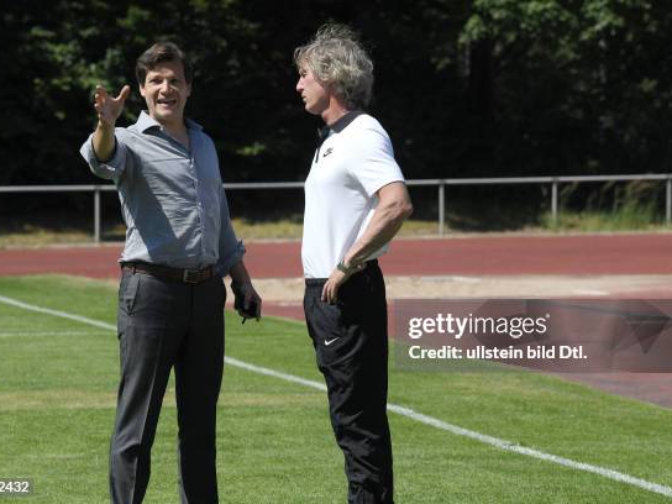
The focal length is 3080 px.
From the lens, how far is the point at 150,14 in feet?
225

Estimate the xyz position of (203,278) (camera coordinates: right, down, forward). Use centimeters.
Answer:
(-56, 11, 1301)

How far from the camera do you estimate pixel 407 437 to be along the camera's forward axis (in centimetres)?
1930

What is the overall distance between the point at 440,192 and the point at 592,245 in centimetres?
594

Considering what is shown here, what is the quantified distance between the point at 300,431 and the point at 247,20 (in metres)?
53.9

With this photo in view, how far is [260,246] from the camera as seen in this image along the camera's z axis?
60.8 meters

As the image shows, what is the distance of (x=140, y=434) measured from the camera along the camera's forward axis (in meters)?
12.9

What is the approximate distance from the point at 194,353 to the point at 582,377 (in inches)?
507

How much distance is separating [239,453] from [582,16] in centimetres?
4961

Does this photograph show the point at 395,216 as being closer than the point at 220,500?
Yes

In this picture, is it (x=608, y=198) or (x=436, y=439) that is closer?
(x=436, y=439)

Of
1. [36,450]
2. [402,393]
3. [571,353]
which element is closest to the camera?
[36,450]

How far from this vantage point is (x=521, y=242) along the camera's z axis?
6214cm

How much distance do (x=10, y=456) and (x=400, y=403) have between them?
196 inches

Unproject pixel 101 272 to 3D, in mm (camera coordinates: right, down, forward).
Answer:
(-3913, 341, 51394)

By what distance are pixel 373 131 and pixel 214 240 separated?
98 centimetres

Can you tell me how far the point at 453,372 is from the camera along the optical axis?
25.9 meters

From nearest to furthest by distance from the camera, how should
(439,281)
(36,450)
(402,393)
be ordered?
(36,450)
(402,393)
(439,281)

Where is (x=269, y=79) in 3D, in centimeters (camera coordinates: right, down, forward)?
(-161, -420, 7500)

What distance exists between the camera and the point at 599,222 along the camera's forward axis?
67.1 meters

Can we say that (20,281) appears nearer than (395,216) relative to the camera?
No

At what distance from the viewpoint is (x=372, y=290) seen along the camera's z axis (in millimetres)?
12711

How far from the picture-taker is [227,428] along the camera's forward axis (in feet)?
65.7
